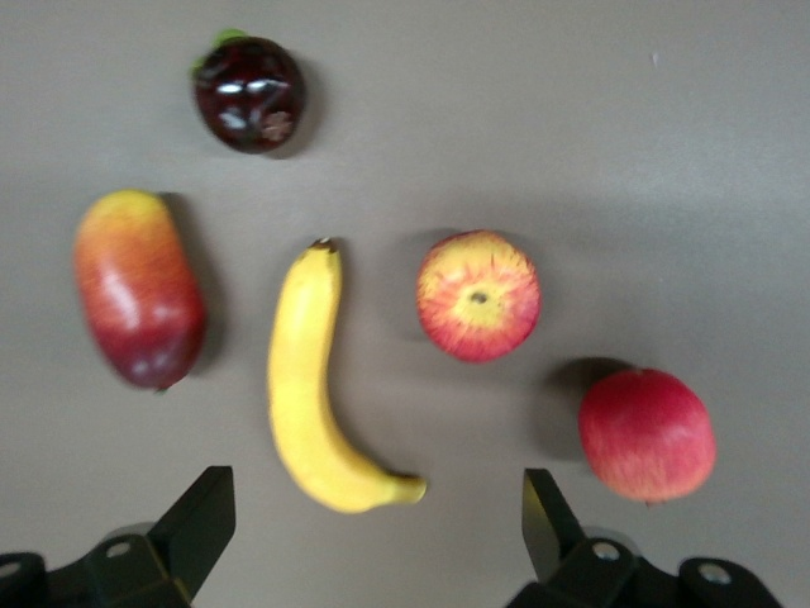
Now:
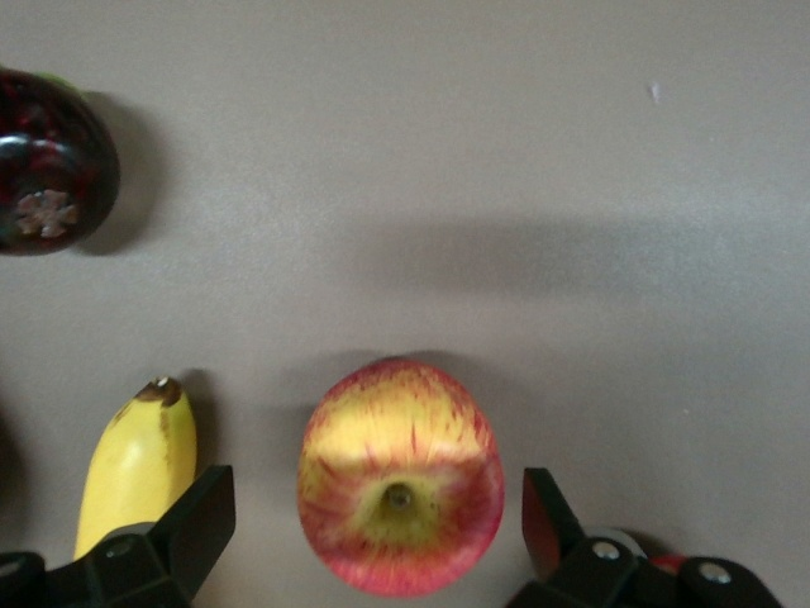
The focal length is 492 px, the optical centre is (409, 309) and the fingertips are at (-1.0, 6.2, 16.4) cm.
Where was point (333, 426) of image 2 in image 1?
[445, 255]
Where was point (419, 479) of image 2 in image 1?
[493, 286]
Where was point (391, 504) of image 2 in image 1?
[475, 303]
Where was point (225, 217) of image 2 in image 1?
[364, 135]
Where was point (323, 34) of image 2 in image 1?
[436, 14]
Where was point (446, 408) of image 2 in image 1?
[510, 248]
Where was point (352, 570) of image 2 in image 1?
[451, 340]
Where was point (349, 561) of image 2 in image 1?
[450, 334]
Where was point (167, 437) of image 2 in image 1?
[331, 271]
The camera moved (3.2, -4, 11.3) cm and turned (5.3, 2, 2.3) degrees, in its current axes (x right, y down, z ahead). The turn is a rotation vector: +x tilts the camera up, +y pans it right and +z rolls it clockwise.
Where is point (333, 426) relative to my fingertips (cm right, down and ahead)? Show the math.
Match in image 1: (445, 255)
Lens distortion: small
With the camera's turn undone = (445, 255) rotated by (-5.3, -2, -2.3) degrees = (426, 300)
Disparity in y = 300 - 426 = -126 px
Pixels from centre = 300 - 309 = -9 px
Depth = (focal length * move down - pixels from centre * move ahead) / disparity = (492 * (-4) - (-9) * 11.3) / (-126) = (-1968 - (-101.7)) / (-126) = -1866.3 / (-126) = 14.8 cm
Right of the camera = (x - centre x) * depth / focal length = (333 - 409) * 14.8 / 492 = -2.3 cm
Down from the camera = (y - centre y) * depth / focal length = (426 - 309) * 14.8 / 492 = 3.5 cm
From the fingertips = (right, down, depth) - fingertips = (-2.3, 3.5, 14.8) - (-1.0, 6.2, 16.4) = (-1.3, -2.7, -1.6) cm
Would closing now pinch that exact spot? no
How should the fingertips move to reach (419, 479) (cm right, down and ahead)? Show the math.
Match in image 1: (493, 286)
Lens distortion: small
With the camera's turn undone = (493, 286) rotated by (-5.3, -2, -2.3) degrees = (475, 329)
Disparity in y = 329 - 479 = -150 px
Pixels from centre = 329 - 309 = 20 px
Depth = (focal length * move down - pixels from centre * move ahead) / disparity = (492 * (-4) - 20 * 11.3) / (-150) = (-1968 - 226) / (-150) = -2194 / (-150) = 14.6 cm
Right of the camera = (x - centre x) * depth / focal length = (419 - 409) * 14.6 / 492 = 0.3 cm
Down from the camera = (y - centre y) * depth / focal length = (479 - 309) * 14.6 / 492 = 5.0 cm
From the fingertips = (right, down, depth) - fingertips = (0.3, 5.0, 14.6) - (-1.0, 6.2, 16.4) = (1.3, -1.2, -1.8) cm
Would closing now pinch that exact spot? maybe
